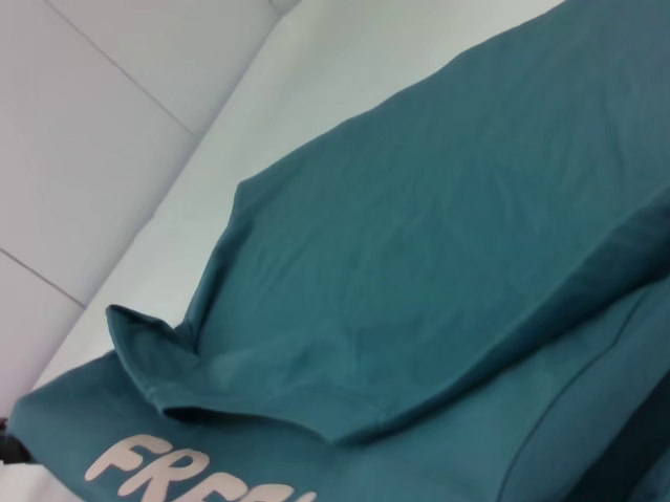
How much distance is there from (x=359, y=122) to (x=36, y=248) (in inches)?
23.99

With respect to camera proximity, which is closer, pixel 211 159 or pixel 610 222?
pixel 610 222

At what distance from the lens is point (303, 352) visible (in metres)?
0.416

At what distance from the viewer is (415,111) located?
1.774 ft

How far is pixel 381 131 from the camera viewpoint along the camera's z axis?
0.565 metres

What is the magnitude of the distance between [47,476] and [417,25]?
2.001ft

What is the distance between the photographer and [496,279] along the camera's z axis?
0.342 meters

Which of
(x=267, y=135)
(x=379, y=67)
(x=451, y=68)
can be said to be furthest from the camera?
(x=267, y=135)

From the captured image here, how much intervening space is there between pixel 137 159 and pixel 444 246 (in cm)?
85.2

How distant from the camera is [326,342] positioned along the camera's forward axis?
0.406 metres

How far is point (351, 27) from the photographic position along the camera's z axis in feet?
3.012

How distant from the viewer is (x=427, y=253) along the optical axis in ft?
1.310

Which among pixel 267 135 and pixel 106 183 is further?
pixel 106 183

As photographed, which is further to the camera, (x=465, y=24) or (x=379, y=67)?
(x=379, y=67)

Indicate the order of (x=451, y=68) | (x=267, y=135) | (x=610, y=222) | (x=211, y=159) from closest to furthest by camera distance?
(x=610, y=222)
(x=451, y=68)
(x=267, y=135)
(x=211, y=159)

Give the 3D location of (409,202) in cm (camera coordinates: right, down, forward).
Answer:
(5.3, -3.4, 45.2)

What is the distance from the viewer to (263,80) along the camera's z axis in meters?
1.128

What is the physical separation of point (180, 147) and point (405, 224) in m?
0.838

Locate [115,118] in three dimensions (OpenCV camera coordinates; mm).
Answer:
(-378, -228, 1109)

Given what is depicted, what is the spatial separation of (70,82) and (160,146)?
6.97 inches

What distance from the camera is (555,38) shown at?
45.6cm

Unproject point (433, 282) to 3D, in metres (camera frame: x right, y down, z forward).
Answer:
(0.058, 0.019, 0.375)

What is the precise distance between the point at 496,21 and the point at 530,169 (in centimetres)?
23.9
